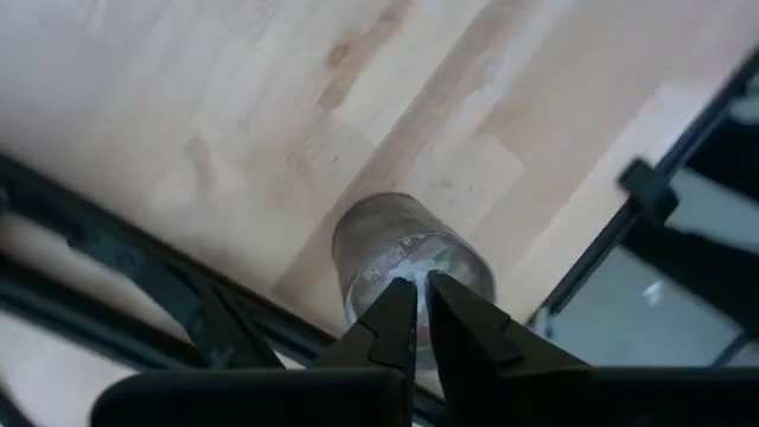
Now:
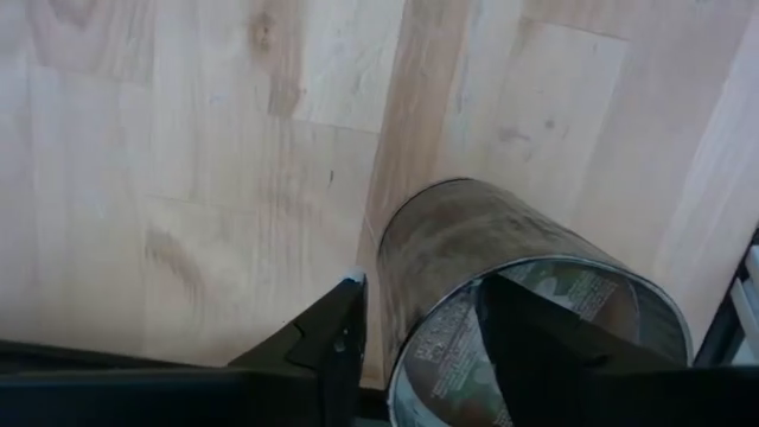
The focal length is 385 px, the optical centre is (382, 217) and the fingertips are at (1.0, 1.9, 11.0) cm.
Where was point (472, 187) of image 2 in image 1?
[414, 203]
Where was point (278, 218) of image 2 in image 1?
[289, 167]
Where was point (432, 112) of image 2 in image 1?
[412, 150]
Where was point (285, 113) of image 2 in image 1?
[328, 107]
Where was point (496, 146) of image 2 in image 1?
[437, 187]
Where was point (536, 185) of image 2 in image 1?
[451, 219]
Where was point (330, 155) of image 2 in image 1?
[341, 146]
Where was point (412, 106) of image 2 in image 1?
[403, 141]
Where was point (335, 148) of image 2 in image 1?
[346, 143]
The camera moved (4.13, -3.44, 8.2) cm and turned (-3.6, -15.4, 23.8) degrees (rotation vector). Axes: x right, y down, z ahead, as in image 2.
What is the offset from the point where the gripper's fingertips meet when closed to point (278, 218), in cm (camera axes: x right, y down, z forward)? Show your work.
Same point in image 1: (289, 167)
Lens distortion: small
With the camera's turn undone = (289, 167) rotated by (3.6, 15.4, -23.8) degrees = (374, 165)
Disparity in x = 374 − 278 = 96 px
Pixels from centre = 374 − 382 = -8 px
Depth = (focal length × move right − pixels from centre × move ahead) / disparity = (385 × 4.13 − (-8) × 8.2) / 96 = (1590.05 − (-65.6)) / 96 = 1655.65 / 96 = 17.2 cm
Right of the camera = (x − centre x) × depth / focal length = (278 − 382) × 17.2 / 385 = -4.6 cm
Down from the camera = (y − centre y) × depth / focal length = (218 − 217) × 17.2 / 385 = 0.0 cm
From the fingertips = (right, down, depth) − fingertips = (-4.6, 0.0, 17.2) − (1.0, 1.9, 11.0) = (-5.6, -1.9, 6.2) cm
Is that point where the fingertips would close? no
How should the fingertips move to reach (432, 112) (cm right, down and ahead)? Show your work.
Same point in image 1: (412, 150)
Lens distortion: small
With the camera's turn undone = (412, 150) rotated by (3.6, 15.4, -23.8) degrees = (481, 92)
Disparity in x = 481 − 432 = 49 px
Pixels from centre = 481 − 382 = 99 px
Depth = (focal length × move right − pixels from centre × move ahead) / disparity = (385 × 4.13 − 99 × 8.2) / 49 = (1590.05 − 811.8) / 49 = 778.25 / 49 = 15.9 cm
Right of the camera = (x − centre x) × depth / focal length = (432 − 382) × 15.9 / 385 = 2.1 cm
Down from the camera = (y − centre y) × depth / focal length = (112 − 217) × 15.9 / 385 = -4.3 cm
From the fingertips = (right, down, depth) − fingertips = (2.1, -4.3, 15.9) − (1.0, 1.9, 11.0) = (1.1, -6.2, 4.9) cm
Is that point where the fingertips would close? no
